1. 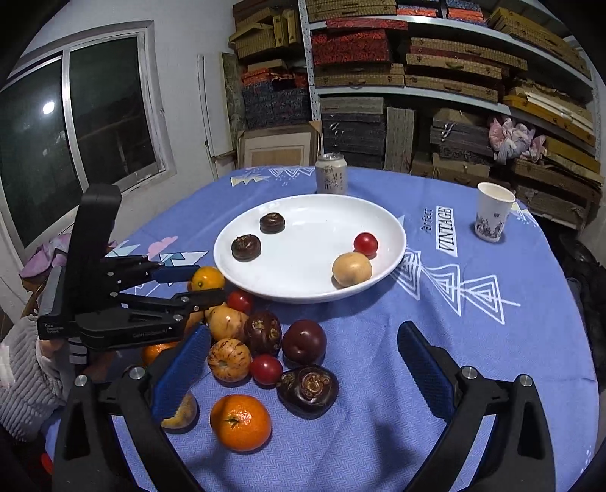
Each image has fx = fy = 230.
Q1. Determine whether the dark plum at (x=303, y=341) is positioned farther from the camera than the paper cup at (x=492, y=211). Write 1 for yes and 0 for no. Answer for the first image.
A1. 0

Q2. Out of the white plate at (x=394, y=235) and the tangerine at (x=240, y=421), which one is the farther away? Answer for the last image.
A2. white plate

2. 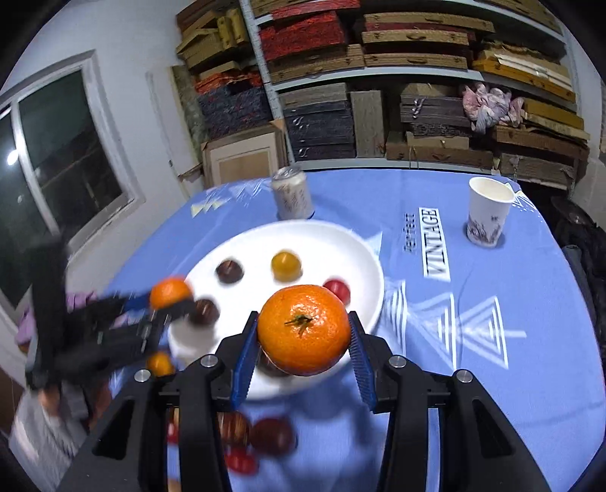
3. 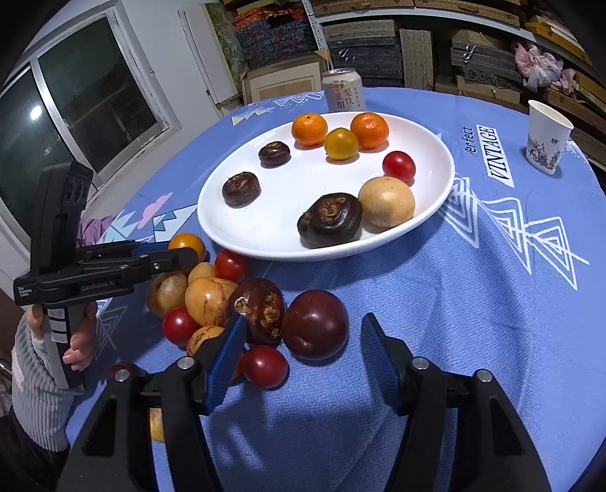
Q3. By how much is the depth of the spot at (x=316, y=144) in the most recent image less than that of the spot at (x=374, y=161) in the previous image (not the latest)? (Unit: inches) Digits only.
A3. 36.4

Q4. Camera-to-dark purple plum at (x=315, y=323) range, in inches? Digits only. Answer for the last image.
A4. 4.6

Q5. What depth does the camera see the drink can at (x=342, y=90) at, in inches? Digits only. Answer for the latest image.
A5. 11.4

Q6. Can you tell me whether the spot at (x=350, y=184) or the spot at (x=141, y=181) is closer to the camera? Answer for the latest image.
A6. spot at (x=350, y=184)

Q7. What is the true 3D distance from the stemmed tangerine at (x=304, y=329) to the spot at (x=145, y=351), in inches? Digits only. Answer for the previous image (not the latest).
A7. 4.6

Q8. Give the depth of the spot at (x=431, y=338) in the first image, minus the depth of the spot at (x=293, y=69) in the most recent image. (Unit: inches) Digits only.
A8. -32.6

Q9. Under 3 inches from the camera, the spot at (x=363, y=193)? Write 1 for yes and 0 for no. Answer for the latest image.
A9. 0

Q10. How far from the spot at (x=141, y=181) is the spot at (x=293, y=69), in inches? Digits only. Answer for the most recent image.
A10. 42.9

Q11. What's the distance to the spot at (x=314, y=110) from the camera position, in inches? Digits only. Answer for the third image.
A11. 16.0

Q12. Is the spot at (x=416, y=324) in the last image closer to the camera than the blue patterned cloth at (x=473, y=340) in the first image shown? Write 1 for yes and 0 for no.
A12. 1

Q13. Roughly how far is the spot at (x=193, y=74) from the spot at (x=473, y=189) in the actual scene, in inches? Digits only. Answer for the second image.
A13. 74.9

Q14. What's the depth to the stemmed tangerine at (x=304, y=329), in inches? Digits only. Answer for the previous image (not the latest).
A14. 3.7

